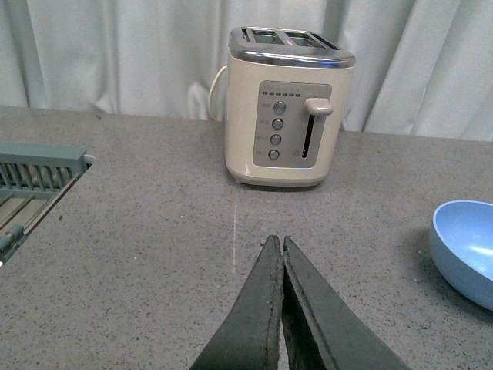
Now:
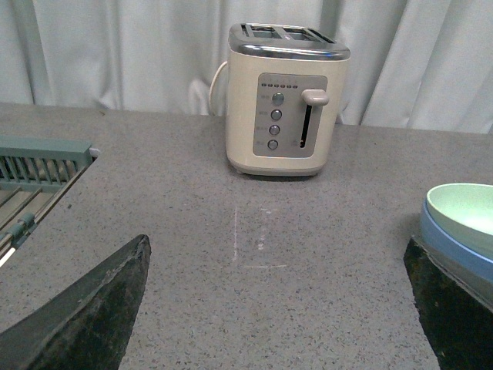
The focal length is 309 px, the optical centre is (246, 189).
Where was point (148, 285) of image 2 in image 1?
[140, 306]
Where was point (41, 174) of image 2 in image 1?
[34, 181]
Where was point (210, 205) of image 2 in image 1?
[208, 217]
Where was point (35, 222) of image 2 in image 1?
[25, 234]
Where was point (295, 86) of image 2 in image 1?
[298, 95]
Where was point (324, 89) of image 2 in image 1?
[328, 98]
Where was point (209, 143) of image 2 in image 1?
[208, 150]
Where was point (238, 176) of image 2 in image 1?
[237, 186]
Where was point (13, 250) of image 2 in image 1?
[1, 264]
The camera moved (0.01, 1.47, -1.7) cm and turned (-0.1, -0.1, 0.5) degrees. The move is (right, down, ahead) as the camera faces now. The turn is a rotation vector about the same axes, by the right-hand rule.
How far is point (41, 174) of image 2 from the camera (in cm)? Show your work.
In image 1: (34, 181)
Lens distortion: small
With the camera's turn undone = (34, 181) rotated by (0.1, 0.1, -0.5) degrees = (35, 182)
Disparity in y = 182 − 174 = 8 px, too small to triangulate
Estimated depth ≈ 55.7 cm
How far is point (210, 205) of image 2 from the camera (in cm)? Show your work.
In image 1: (208, 217)
Lens distortion: small
With the camera's turn undone = (208, 217) rotated by (0.1, 0.1, -0.5) degrees = (209, 217)
Disparity in y = 217 − 205 = 12 px
Pixels from centre = 217 − 189 = 28 px
Depth = (focal length × move down − pixels from centre × move ahead) / disparity = (309 × 1.47 − 28 × (-1.7)) / 12 = (454.23 − (-47.6)) / 12 = 501.83 / 12 = 41.8 cm
